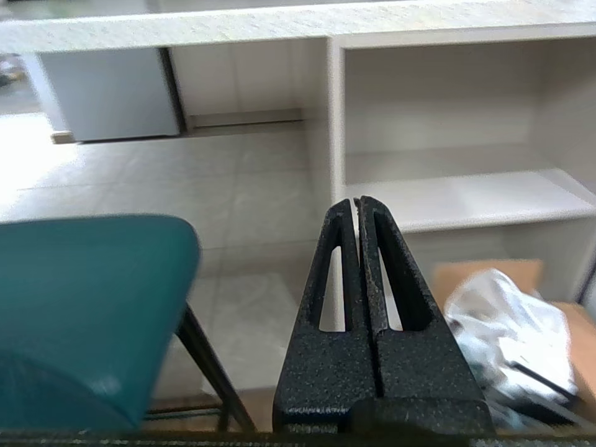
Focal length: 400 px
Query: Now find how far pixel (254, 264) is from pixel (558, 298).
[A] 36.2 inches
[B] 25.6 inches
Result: [A] 36.2 inches
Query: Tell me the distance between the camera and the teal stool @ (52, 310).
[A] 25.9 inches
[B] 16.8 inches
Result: [B] 16.8 inches
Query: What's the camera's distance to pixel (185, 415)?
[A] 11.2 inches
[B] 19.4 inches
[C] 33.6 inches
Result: [C] 33.6 inches
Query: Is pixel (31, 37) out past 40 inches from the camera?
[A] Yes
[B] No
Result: [B] No
